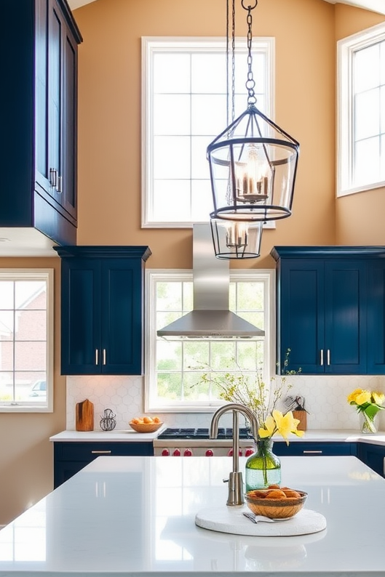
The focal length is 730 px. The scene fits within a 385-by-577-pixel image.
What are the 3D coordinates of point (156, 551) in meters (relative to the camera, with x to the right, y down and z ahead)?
(-0.11, 0.77, 2.09)

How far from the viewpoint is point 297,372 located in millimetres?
5966

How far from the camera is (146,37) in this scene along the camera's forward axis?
6.65 metres

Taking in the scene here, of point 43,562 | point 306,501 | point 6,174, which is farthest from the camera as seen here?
point 6,174

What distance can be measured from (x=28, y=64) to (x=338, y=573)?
3.86 m

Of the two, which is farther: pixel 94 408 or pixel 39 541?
pixel 94 408

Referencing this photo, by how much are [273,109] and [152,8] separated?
1.40 meters

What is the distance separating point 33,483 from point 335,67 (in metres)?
4.50

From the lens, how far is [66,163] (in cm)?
600

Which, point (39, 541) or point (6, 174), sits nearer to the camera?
point (39, 541)

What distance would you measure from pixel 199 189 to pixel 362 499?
4.16 metres

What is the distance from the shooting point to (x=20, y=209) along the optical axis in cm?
464

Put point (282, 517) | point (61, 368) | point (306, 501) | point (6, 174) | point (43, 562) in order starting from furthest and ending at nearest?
point (61, 368), point (6, 174), point (306, 501), point (282, 517), point (43, 562)

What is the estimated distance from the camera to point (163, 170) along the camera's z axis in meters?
6.63

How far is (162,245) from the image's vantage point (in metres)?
6.43

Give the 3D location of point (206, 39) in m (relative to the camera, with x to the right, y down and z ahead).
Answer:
(0.13, -2.20, 6.64)

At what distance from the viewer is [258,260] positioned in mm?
6291

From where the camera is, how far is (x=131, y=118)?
660 cm

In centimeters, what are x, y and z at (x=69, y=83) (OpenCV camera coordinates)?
(-101, -169, 622)

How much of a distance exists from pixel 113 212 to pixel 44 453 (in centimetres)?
218

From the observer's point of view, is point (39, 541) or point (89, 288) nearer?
point (39, 541)

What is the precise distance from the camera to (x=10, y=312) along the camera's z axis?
640cm

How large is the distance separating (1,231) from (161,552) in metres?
3.16
